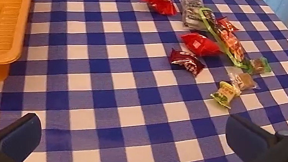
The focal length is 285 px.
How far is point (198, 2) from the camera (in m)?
0.495
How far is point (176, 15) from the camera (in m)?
0.491
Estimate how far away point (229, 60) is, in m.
0.421
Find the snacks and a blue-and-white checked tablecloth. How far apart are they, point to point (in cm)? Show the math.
Snacks: at (208, 44), depth: about 39.7 cm
Blue-and-white checked tablecloth: at (104, 50), depth: about 40.2 cm
Difference across the image: about 14.9 cm
Depth difference = 40.2 - 39.7 = 0.5 cm
Distance = sqrt(difference across the image^2 + depth difference^2) = sqrt(14.9^2 + 0.5^2) = 14.9 cm
